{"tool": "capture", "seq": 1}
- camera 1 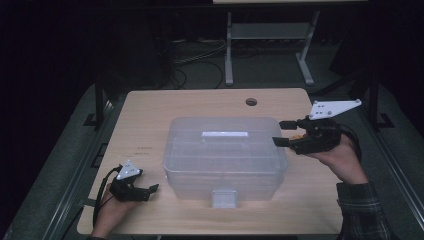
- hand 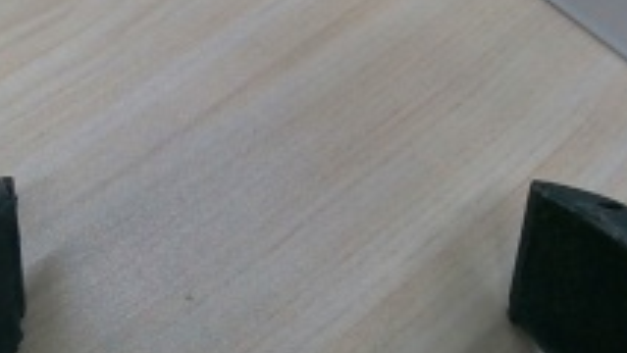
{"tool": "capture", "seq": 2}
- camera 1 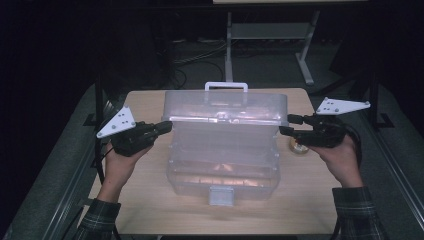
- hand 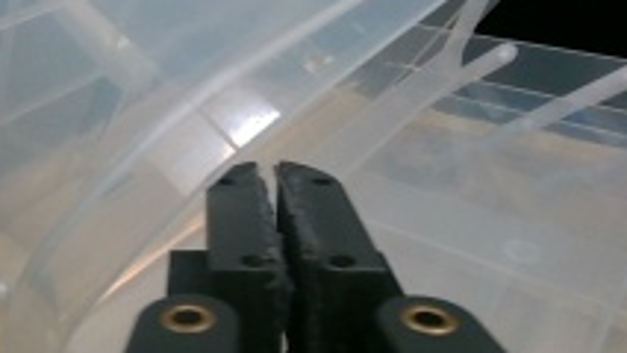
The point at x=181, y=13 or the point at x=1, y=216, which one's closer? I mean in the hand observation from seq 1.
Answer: the point at x=1, y=216
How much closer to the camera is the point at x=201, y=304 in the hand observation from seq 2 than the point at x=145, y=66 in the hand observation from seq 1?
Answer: 5.0 centimeters
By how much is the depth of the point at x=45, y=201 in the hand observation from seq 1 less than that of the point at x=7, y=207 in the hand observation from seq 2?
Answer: 3.3 centimeters
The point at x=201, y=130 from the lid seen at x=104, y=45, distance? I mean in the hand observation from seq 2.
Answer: about 3.4 centimeters
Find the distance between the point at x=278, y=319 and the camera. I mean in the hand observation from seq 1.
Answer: about 10.5 centimeters
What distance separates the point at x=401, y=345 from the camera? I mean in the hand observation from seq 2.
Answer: about 7.1 centimeters
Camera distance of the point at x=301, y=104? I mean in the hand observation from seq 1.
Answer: about 12.5 centimeters
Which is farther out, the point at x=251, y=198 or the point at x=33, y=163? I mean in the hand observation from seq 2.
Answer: the point at x=33, y=163
